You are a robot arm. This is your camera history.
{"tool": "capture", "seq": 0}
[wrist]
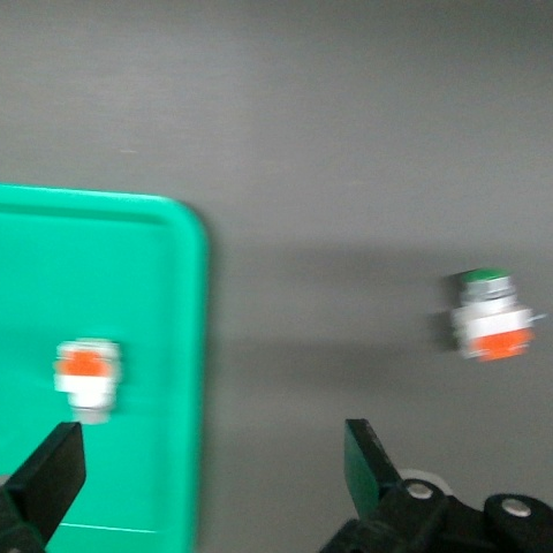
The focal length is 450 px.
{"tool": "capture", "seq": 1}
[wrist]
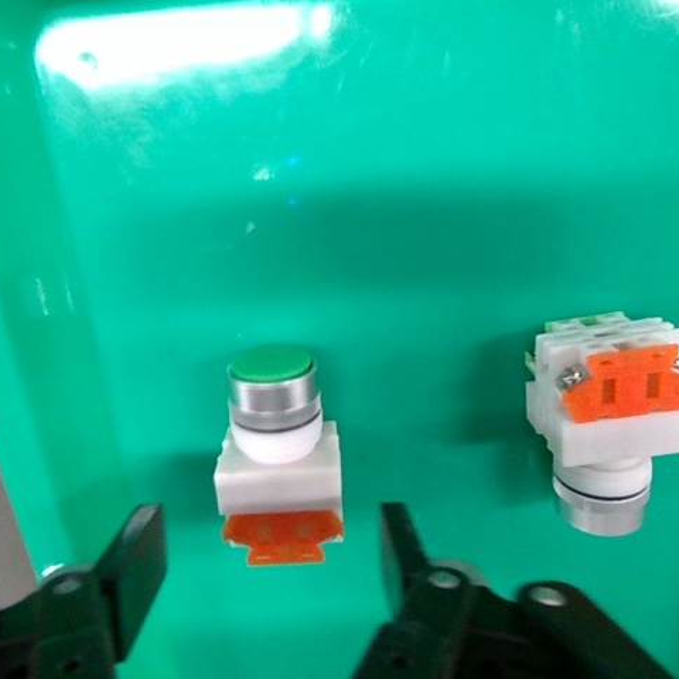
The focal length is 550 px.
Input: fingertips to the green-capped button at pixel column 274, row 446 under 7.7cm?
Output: yes
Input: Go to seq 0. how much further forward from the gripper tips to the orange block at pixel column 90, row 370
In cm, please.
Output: roughly 17.1cm
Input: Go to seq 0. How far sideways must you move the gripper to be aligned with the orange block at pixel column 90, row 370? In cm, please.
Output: left 10.6cm
